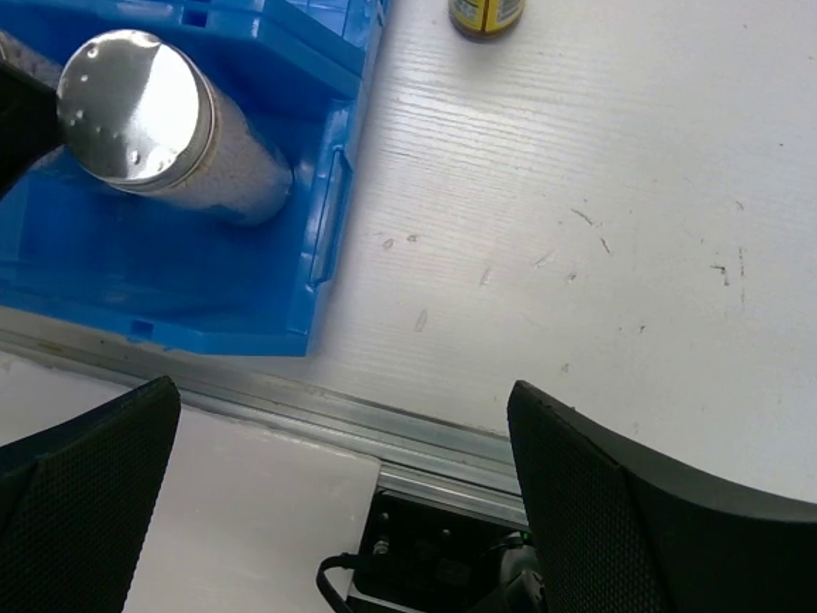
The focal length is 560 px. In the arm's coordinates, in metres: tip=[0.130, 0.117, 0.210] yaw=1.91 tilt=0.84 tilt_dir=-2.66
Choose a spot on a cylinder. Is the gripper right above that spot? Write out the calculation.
Cylinder: at (149, 126)
Spot straight below the gripper: (403, 338)
Gap right in the image ≈ -0.083 m
Gap up in the image ≈ 0.089 m
Image right, in the arm's axes = (cos(yaw), sin(yaw)) = (cos(1.91), sin(1.91)) = (-0.333, 0.943)
Image up, in the arm's axes = (-sin(yaw), cos(yaw)) = (-0.943, -0.333)
Move = gap right * image right + gap up * image up = -0.083 * (-0.333, 0.943) + 0.089 * (-0.943, -0.333) = (-0.056, -0.108) m
Target = tip + move = (0.130, 0.117) + (-0.056, -0.108) = (0.074, 0.009) m
Length of the move = sqrt((-0.056)^2 + (-0.108)^2) = 0.122 m
Lined up (within 0.02 m)? 0.122 >= 0.02, so no
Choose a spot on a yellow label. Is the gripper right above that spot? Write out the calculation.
Yellow label: at (488, 9)
Spot straight below the gripper: (403, 338)
Gap right in the image ≈ 0.047 m
Gap up in the image ≈ 0.182 m
Image right, in the arm's axes = (cos(yaw), sin(yaw)) = (cos(1.91), sin(1.91)) = (-0.333, 0.943)
Image up, in the arm's axes = (-sin(yaw), cos(yaw)) = (-0.943, -0.333)
Move = gap right * image right + gap up * image up = 0.047 * (-0.333, 0.943) + 0.182 * (-0.943, -0.333) = (-0.187, -0.016) m
Target = tip + move = (0.130, 0.117) + (-0.187, -0.016) = (-0.057, 0.101) m
Length of the move = sqrt((-0.187)^2 + (-0.016)^2) = 0.188 m
Lined up (within 0.02 m)? 0.188 >= 0.02, so no
